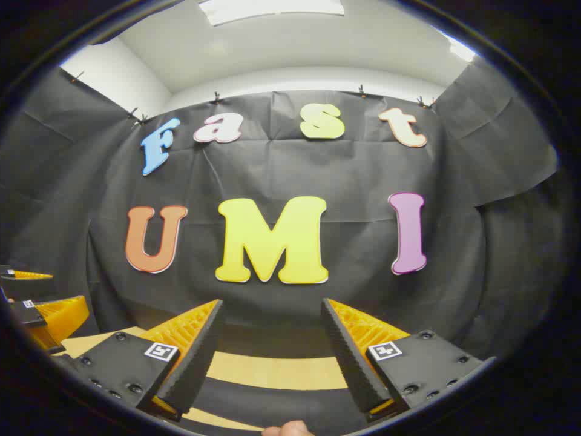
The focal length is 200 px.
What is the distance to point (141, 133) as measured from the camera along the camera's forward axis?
1.962ft

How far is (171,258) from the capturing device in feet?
1.706

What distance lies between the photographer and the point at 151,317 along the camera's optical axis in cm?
47.4

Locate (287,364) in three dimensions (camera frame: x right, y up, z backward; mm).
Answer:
(5, -552, -462)

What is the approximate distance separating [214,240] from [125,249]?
36.5cm

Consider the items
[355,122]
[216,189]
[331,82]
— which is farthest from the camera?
[331,82]

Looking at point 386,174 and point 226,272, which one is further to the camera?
point 386,174

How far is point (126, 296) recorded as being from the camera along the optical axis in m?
0.444

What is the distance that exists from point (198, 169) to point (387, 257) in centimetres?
71.0

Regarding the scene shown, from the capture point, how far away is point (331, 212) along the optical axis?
1.868 ft

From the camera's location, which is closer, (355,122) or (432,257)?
(432,257)

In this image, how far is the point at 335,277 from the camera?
1.684 ft

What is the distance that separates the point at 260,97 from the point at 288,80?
880 millimetres

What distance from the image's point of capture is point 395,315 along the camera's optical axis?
49.8 centimetres

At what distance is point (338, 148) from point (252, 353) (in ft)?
2.848

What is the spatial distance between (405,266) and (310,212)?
363 mm

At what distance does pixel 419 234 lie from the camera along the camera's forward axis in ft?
1.724

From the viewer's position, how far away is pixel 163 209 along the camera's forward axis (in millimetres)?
560

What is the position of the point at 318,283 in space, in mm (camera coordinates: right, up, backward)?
(82, -207, -511)

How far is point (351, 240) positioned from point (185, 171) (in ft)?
2.045

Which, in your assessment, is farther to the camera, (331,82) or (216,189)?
(331,82)

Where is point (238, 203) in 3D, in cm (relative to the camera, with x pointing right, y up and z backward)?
(-16.1, 5.0, -57.4)

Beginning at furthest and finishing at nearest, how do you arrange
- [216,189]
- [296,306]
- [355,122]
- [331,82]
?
[331,82], [355,122], [216,189], [296,306]
